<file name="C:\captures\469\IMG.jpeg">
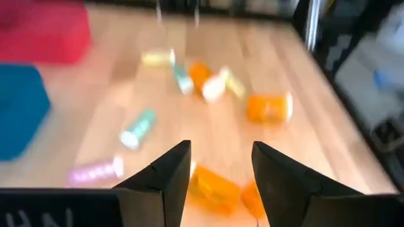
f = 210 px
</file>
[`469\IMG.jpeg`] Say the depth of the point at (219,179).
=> about 247 mm
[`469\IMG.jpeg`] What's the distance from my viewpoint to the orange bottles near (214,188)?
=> about 241 mm
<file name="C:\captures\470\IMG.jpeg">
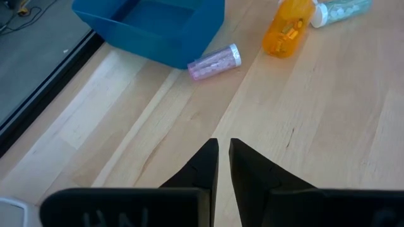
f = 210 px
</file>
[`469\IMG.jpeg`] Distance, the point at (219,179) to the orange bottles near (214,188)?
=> about 12 mm
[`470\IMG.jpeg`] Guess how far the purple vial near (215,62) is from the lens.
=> about 244 mm
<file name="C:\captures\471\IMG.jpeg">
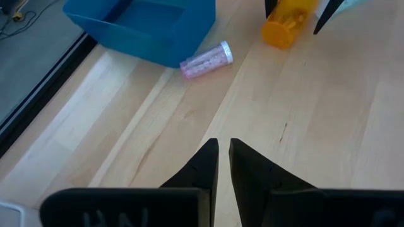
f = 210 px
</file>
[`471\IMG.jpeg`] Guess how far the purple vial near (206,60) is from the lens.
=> about 245 mm
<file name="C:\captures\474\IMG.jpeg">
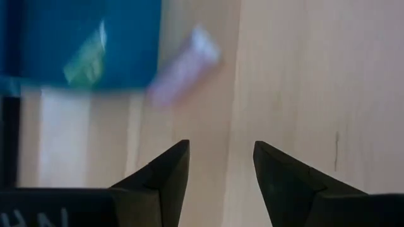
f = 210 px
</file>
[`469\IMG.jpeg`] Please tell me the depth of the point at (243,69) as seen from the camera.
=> about 456 mm
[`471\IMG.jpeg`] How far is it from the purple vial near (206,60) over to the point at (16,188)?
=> about 271 mm
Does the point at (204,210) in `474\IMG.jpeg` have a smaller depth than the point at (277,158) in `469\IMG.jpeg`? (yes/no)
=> no
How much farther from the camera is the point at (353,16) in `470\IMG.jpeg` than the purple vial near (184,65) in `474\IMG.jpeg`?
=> 111 mm
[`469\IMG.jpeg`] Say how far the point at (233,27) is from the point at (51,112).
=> about 488 mm
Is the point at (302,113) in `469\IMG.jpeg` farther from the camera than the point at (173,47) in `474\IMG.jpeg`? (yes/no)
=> yes
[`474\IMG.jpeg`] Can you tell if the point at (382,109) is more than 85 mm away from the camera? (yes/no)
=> yes
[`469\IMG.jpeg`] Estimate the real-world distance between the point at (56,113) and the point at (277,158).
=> about 353 mm
